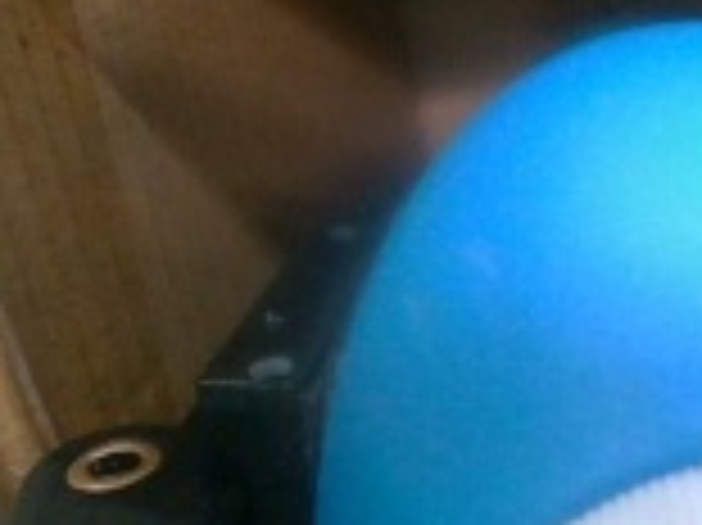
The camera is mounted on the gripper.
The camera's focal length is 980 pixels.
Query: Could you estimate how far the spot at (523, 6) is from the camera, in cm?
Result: 20.4
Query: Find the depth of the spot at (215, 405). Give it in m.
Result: 0.084
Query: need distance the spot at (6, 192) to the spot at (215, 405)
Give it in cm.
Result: 2.3
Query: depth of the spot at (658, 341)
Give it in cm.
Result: 6.5
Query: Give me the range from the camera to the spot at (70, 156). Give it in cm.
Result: 9.0
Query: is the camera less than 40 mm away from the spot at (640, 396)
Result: no
